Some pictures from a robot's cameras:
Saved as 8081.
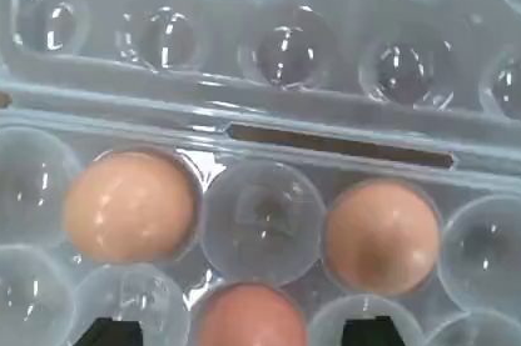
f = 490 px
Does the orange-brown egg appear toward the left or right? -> left
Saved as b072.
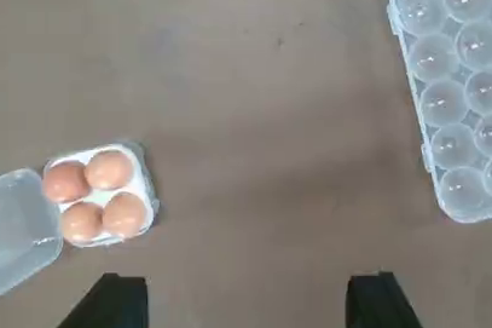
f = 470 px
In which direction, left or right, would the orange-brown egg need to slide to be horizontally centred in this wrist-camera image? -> right
